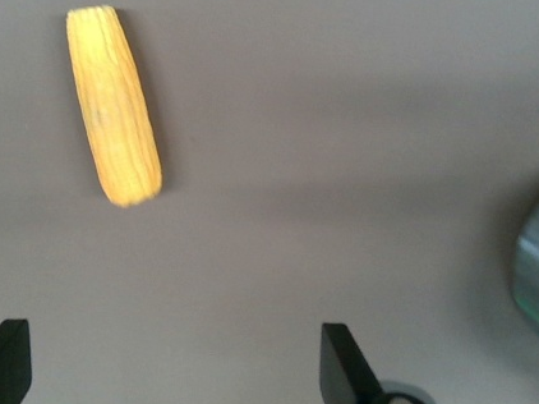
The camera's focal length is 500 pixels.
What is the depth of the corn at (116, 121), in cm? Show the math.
Physical span ≈ 15.0 cm
Edge pixels: (88, 8), (137, 202)
Span in the image = √((137 - 88)² + (202 - 8)²) = 200 px
Distance from the camera = focal length · physical span / span in the image = 500 · 15.0 / 200 = 37.5 cm
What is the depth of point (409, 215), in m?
0.44
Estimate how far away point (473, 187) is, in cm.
42.9
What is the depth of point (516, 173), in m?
0.42
